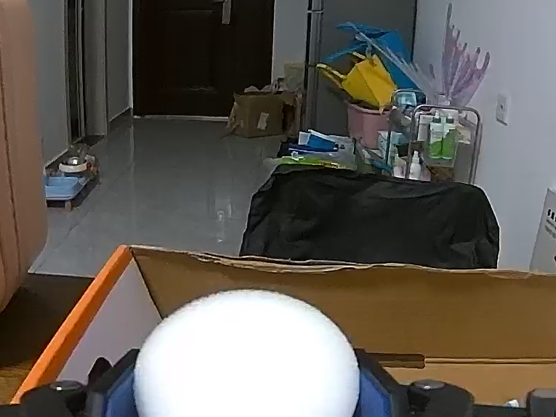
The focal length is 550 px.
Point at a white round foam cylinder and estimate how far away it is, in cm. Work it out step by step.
Position in the image: (249, 378)
Endpoints: (136, 399), (357, 399)
Size in pixels = 357 - 136 = 221 px
Physical size ≈ 5.3 cm
Distance = focal length * physical size / size in pixels = 550 * 5.3 / 221 = 13.2 cm
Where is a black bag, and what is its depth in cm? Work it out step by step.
Position in the image: (309, 211)
Endpoints: (250, 211), (497, 224)
Size in pixels = sqrt((497 - 250)^2 + (224 - 211)^2) = 247 px
Physical size ≈ 49.2 cm
Distance = focal length * physical size / size in pixels = 550 * 49.2 / 247 = 109.6 cm
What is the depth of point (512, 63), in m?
1.492
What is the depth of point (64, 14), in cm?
301.0
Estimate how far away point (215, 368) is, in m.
0.126
